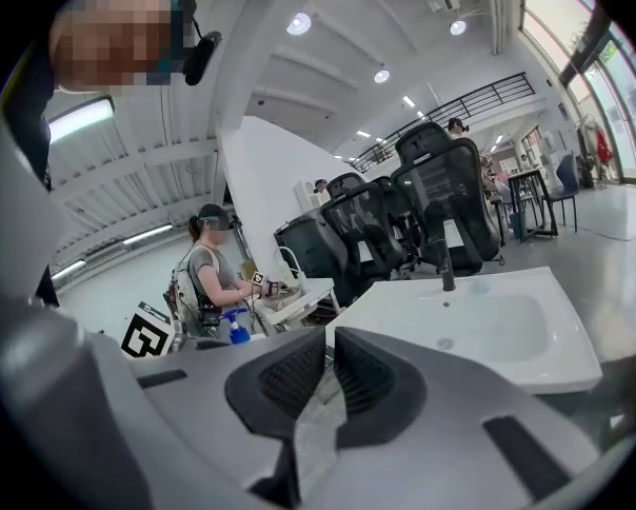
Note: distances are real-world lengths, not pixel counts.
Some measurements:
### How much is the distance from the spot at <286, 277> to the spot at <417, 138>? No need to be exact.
about 1.3 m

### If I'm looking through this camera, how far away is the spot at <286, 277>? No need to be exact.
about 1.4 m

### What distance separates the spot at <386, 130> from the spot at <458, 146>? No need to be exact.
about 6.1 m

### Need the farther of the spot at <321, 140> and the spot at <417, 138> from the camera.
the spot at <321, 140>

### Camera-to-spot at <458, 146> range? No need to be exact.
about 0.5 m

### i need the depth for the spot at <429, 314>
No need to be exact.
about 0.4 m

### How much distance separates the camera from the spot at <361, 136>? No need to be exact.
about 5.2 m

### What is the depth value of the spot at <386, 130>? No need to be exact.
about 4.6 m

